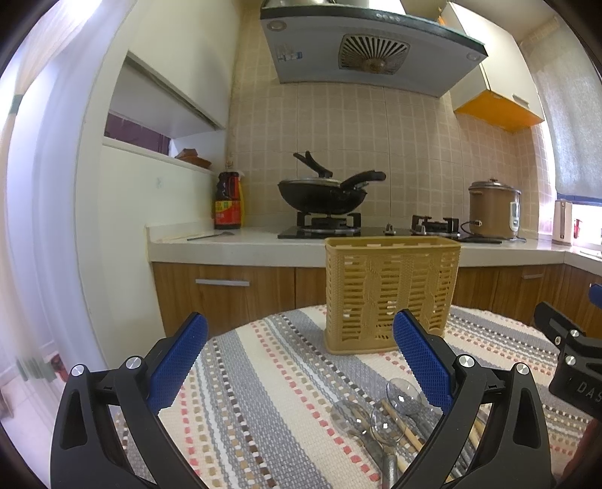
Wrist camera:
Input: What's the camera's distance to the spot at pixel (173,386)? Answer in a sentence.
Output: The photo places the spot at pixel (173,386) at a depth of 3 in.
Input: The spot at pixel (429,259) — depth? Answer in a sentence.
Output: From where the picture was taken, the spot at pixel (429,259) is about 10 in away.
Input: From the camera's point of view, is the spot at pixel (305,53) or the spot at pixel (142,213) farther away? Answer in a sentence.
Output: Of the spot at pixel (142,213) and the spot at pixel (305,53), the one with the larger depth is the spot at pixel (305,53).
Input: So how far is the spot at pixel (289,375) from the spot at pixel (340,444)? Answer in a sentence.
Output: From the spot at pixel (289,375) to the spot at pixel (340,444) it is 4 in.
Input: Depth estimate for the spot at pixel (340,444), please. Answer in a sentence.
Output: From the viewpoint of this photo, the spot at pixel (340,444) is 6 in away.
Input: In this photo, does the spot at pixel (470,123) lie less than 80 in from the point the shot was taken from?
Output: Yes.
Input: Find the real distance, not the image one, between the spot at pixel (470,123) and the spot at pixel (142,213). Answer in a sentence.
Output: A string stretched from the spot at pixel (470,123) to the spot at pixel (142,213) would measure 62 in.
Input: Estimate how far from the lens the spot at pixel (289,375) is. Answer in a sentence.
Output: Judging by eye, the spot at pixel (289,375) is 9 in from the camera.
